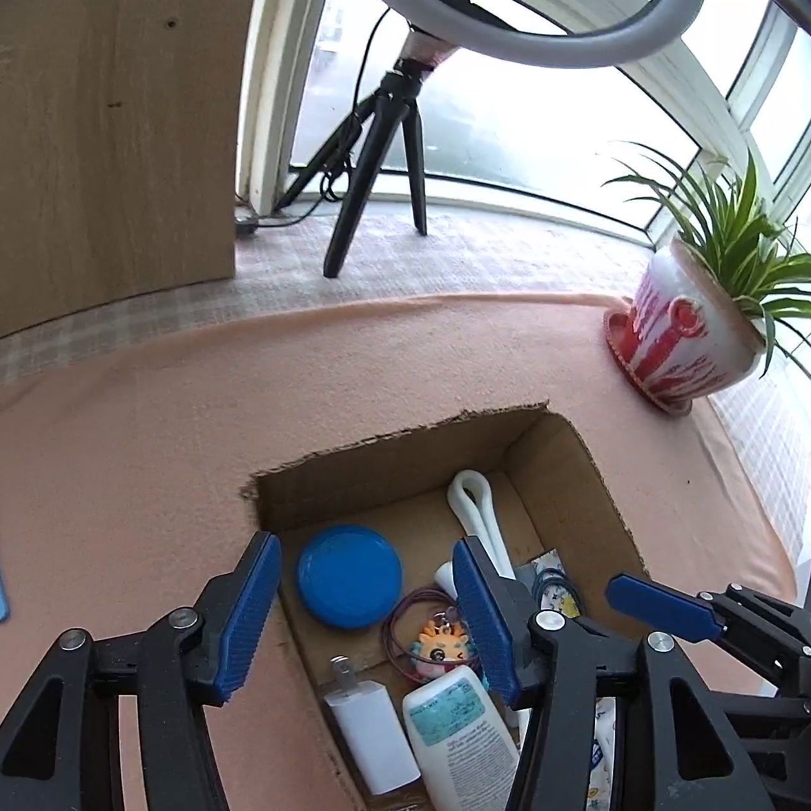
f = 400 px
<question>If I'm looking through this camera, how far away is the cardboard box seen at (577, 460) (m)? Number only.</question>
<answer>0.198</answer>
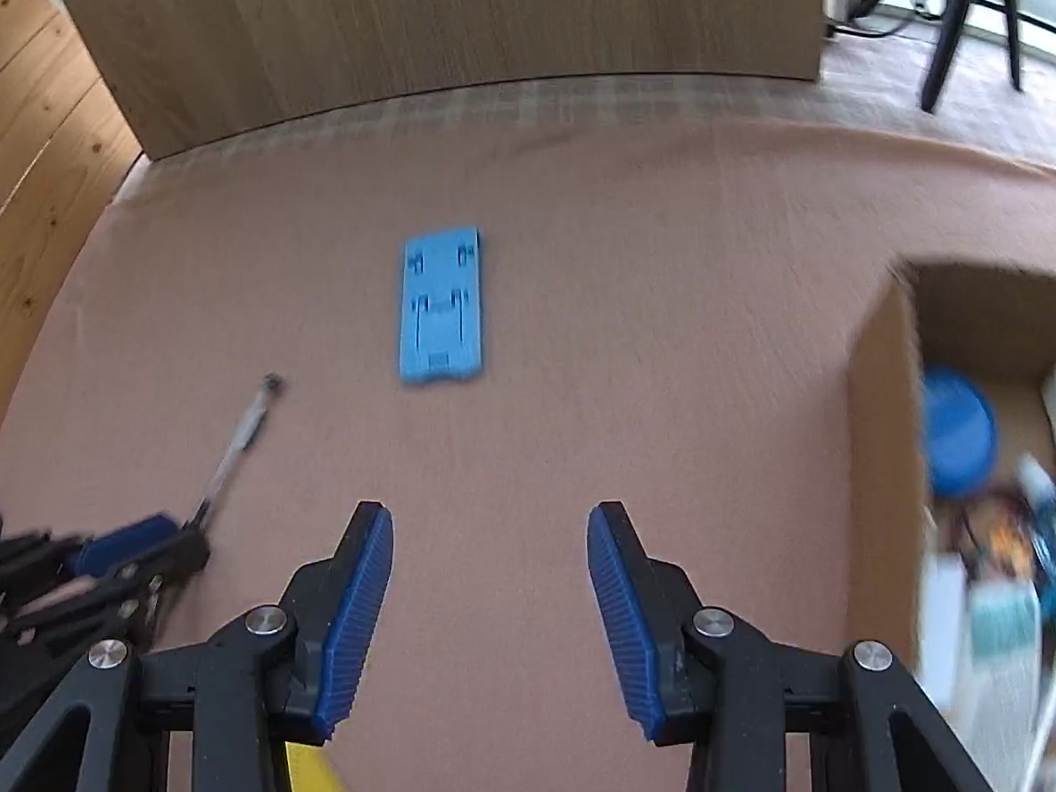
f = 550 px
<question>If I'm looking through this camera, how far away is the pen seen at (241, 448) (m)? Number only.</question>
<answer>0.244</answer>
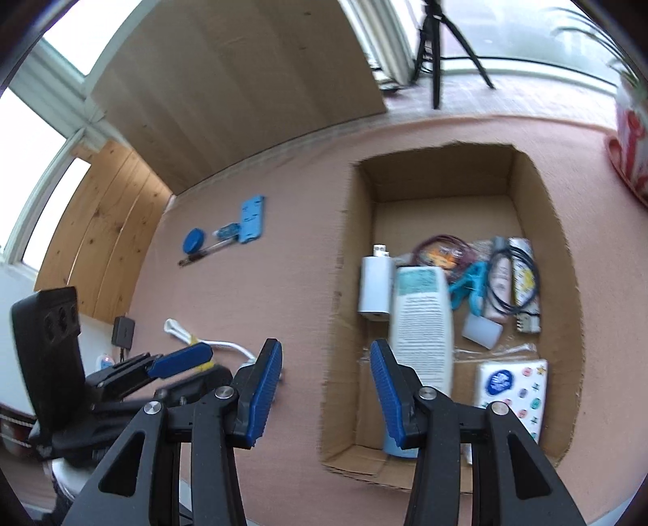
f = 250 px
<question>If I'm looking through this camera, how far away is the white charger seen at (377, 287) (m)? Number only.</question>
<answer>0.192</answer>
